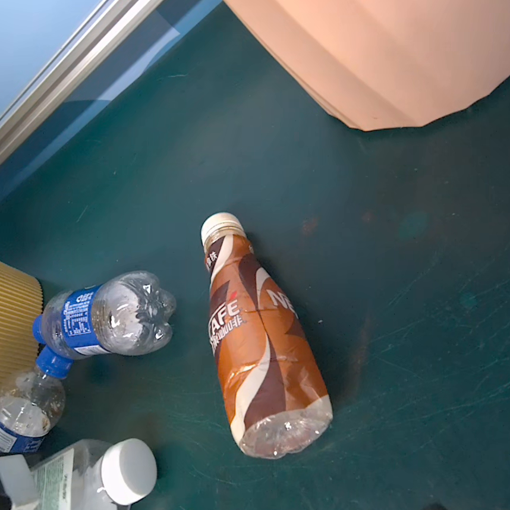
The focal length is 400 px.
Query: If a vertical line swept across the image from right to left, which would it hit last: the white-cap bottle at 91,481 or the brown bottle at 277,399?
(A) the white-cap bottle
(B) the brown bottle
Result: (A) the white-cap bottle
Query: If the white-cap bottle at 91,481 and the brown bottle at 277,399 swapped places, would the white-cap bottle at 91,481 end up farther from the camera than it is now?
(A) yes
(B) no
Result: (B) no
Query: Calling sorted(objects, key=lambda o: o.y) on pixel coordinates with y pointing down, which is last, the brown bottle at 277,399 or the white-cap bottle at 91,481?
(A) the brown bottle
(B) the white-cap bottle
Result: (B) the white-cap bottle
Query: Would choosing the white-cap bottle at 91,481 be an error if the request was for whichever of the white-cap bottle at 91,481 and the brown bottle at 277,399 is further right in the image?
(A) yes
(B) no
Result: (A) yes
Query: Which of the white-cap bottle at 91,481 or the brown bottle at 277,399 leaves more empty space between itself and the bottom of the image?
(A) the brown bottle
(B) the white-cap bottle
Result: (A) the brown bottle
